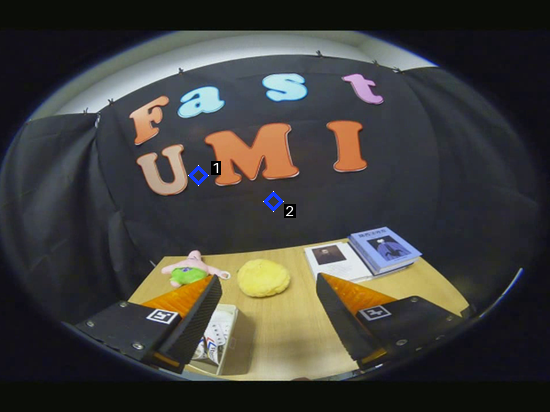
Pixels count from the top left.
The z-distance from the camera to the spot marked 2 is 0.84 m.
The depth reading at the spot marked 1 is 0.78 m.
